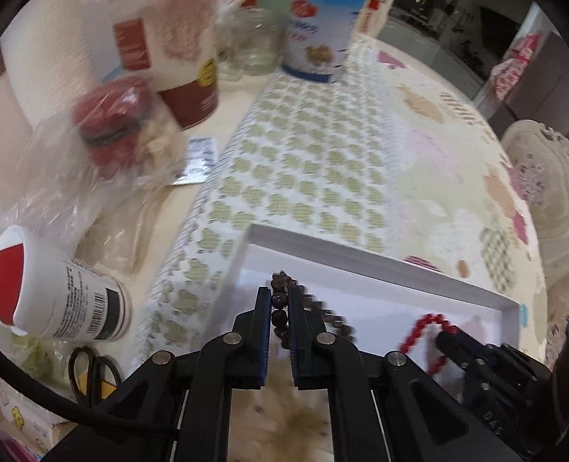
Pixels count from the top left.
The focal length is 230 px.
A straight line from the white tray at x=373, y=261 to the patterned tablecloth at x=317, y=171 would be 103 mm long.
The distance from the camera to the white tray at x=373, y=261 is 159 mm.
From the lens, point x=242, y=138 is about 222 mm away.
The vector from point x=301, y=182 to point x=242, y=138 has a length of 79 mm.
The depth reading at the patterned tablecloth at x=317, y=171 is 216 mm.
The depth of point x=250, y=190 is 197 mm.
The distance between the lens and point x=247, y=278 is 162 mm.
